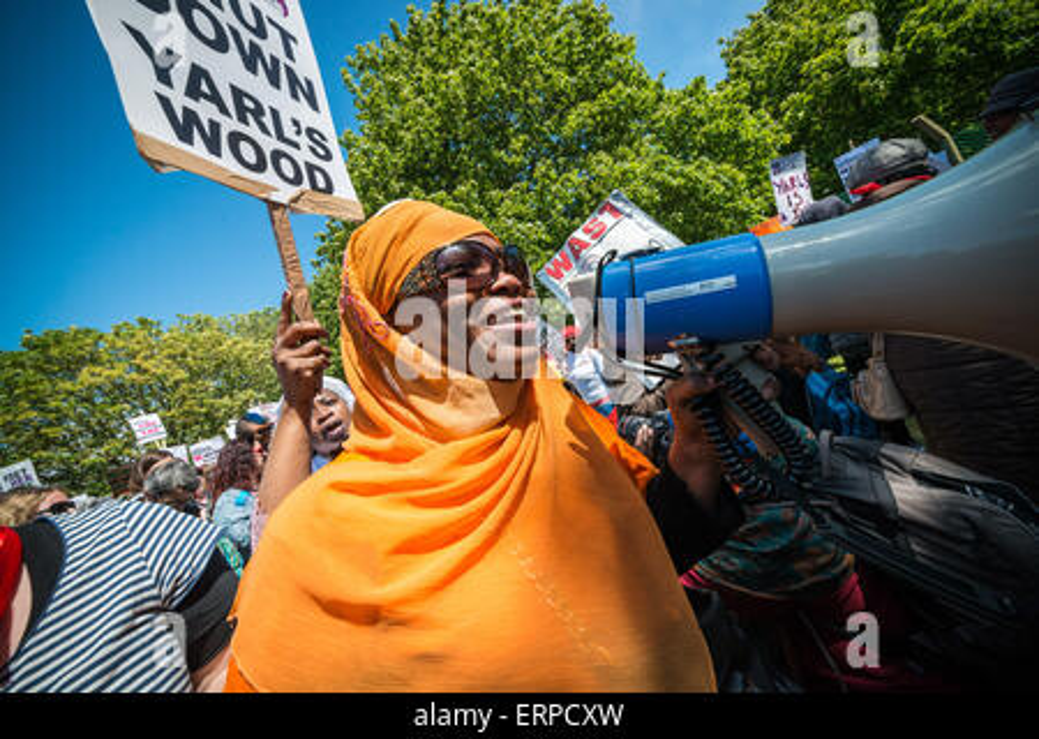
Would you say the sunglasses sits under 100 centimetres away from the camera?
A. No
B. Yes
B. Yes
Now find how far the sunglasses near 465,269 is from the spot at 977,617.
A. 63 centimetres
B. 106 centimetres
C. 37 centimetres
D. 180 centimetres
A. 63 centimetres
Can you tell if the spot at 1035,585 is more than 27 centimetres away from the camera?
A. Yes
B. No
A. Yes
